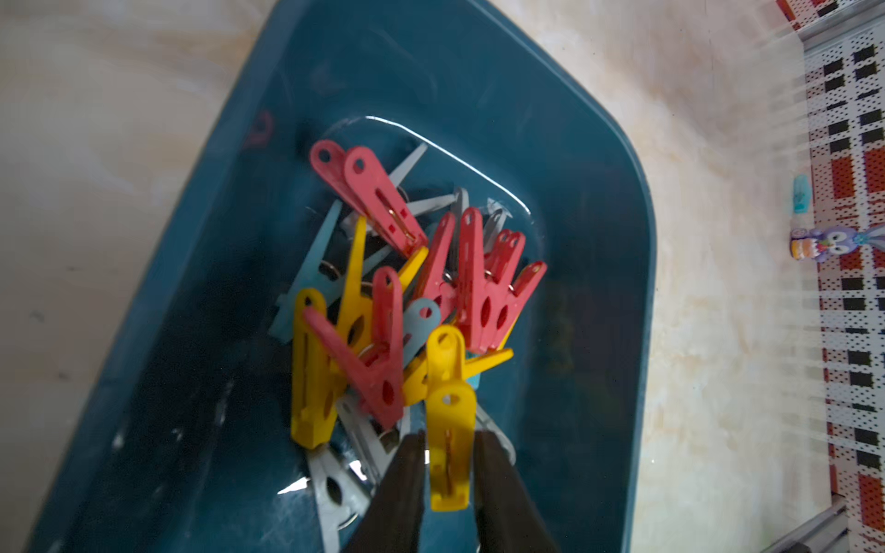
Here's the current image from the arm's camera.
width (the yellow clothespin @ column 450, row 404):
1.4 cm
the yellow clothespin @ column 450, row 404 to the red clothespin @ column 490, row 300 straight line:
4.8 cm
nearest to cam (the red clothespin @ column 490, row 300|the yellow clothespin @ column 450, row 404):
the yellow clothespin
